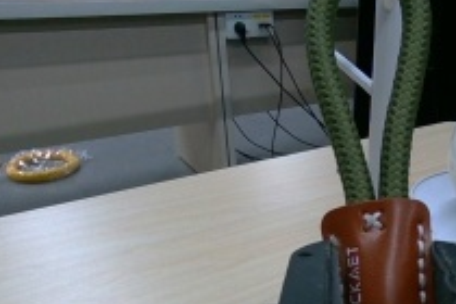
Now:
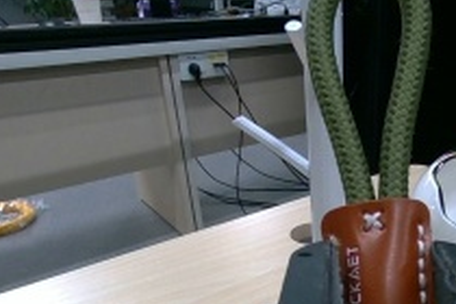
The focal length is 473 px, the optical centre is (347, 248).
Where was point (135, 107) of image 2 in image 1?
[181, 62]
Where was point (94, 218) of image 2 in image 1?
[134, 170]
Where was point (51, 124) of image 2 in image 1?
[102, 74]
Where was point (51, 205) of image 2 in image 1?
[94, 156]
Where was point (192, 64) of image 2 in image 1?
[238, 22]
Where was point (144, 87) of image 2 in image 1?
[190, 43]
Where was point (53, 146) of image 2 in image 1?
[103, 95]
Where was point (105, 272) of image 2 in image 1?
[173, 188]
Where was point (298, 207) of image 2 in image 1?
hidden
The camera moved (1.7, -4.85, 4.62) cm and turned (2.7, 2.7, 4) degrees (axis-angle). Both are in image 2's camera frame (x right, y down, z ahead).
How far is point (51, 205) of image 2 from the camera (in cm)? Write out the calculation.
Same point in image 1: (94, 156)
Lens distortion: small
With the camera's turn undone = (94, 156) rotated by (-2.7, -2.7, -4) degrees = (61, 196)
Parallax in x = 61 - 51 = 10 px
Pixels from centre = 61 - 347 = -286 px
Depth = (focal length * move right - pixels from centre * move ahead) / parallax = (473 * 1.7 - (-286) * 4.62) / 10 = (804.1 - (-1321.32)) / 10 = 2125.42 / 10 = 212.5 cm
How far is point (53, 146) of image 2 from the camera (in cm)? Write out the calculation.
Same point in image 1: (103, 95)
Lens distortion: small
With the camera's turn undone = (103, 95) rotated by (-2.7, -2.7, -4) degrees = (68, 134)
Parallax in x = 68 - 53 = 15 px
Pixels from centre = 68 - 347 = -279 px
Depth = (focal length * move right - pixels from centre * move ahead) / parallax = (473 * 1.7 - (-279) * 4.62) / 15 = (804.1 - (-1288.98)) / 15 = 2093.08 / 15 = 139.5 cm
